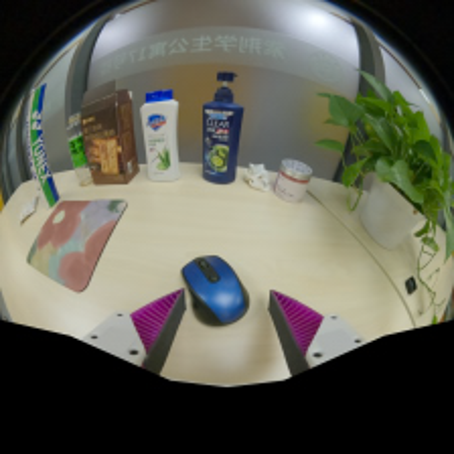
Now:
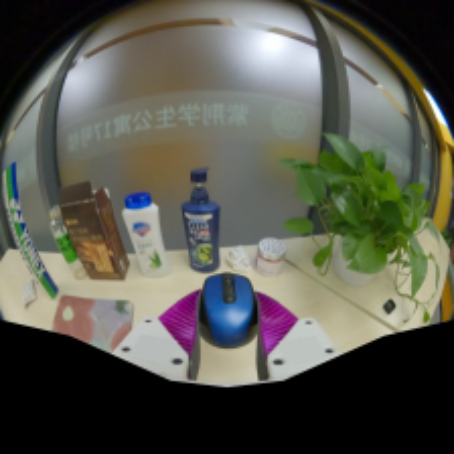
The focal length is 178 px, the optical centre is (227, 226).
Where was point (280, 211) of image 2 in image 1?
[311, 151]
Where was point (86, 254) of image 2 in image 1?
[95, 153]
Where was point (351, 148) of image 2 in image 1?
[383, 87]
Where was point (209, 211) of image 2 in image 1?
[231, 109]
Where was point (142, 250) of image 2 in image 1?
[153, 147]
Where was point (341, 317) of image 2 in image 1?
[364, 272]
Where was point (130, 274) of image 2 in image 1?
[136, 179]
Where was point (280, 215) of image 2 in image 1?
[311, 155]
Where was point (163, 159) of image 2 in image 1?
[194, 76]
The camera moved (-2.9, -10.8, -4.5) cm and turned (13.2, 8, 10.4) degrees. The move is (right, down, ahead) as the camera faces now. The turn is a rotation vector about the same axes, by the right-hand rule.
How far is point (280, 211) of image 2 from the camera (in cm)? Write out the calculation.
Match in image 1: (311, 151)
Lens distortion: too large to triangulate
Depth by eye ~ 60.8 cm
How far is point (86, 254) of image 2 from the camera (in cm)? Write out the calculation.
Match in image 1: (95, 153)
Lens distortion: too large to triangulate
Depth by eye ~ 31.8 cm
